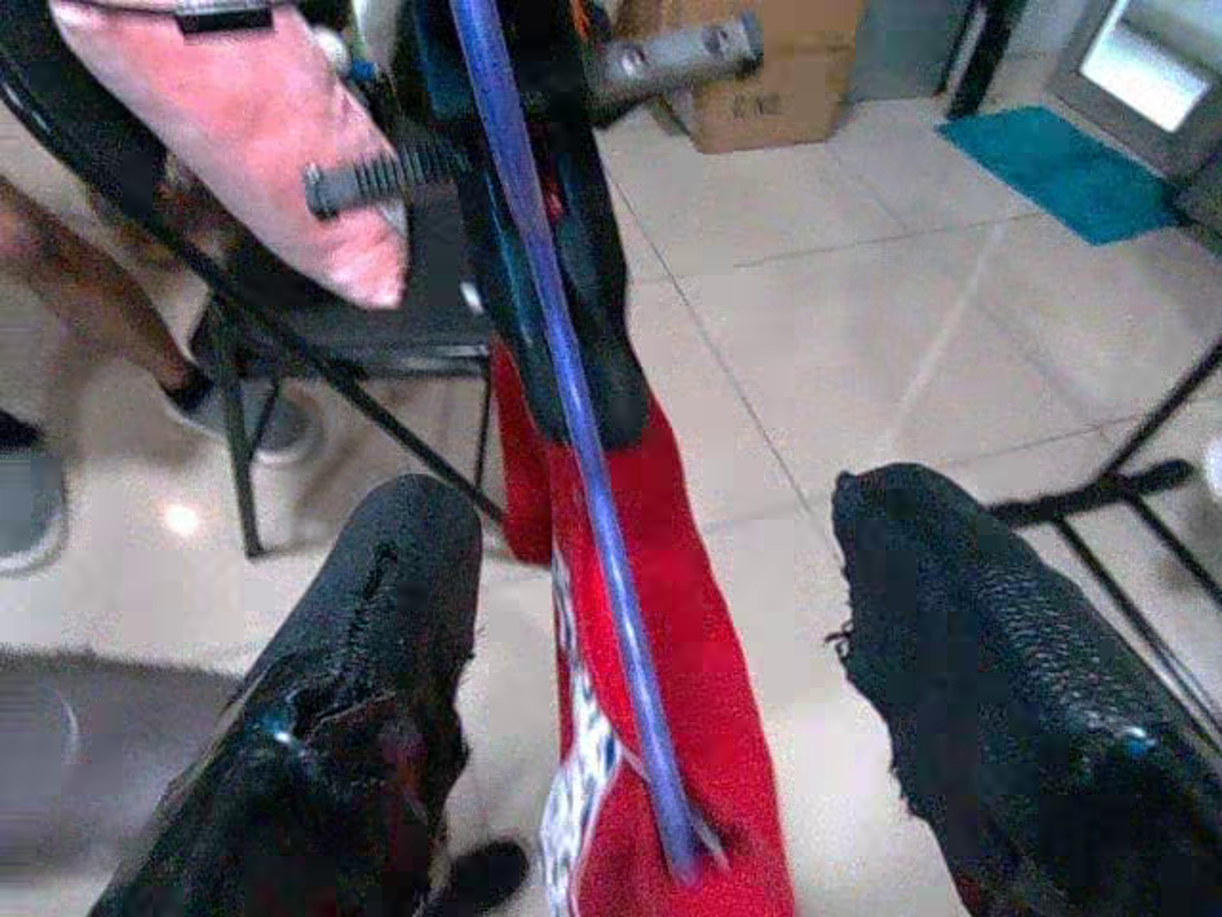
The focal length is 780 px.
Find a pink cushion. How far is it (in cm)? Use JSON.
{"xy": [252, 106], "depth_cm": 67.1}
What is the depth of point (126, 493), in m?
1.093
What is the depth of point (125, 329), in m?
1.017
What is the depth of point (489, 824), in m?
0.834
